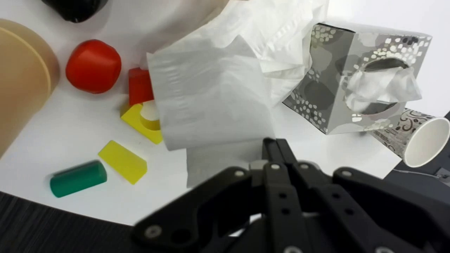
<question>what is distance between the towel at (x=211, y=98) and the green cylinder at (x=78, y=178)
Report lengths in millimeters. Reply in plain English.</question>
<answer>Going straight from the towel at (x=211, y=98) to the green cylinder at (x=78, y=178) covers 256 millimeters.</answer>
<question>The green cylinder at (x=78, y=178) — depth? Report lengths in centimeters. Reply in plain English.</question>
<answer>The green cylinder at (x=78, y=178) lies at roughly 33.1 centimeters from the camera.</answer>
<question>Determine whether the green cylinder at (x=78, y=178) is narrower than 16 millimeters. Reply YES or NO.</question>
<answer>NO</answer>
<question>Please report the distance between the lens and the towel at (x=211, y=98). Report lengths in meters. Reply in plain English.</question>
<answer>The camera sees the towel at (x=211, y=98) at a depth of 0.169 meters.</answer>
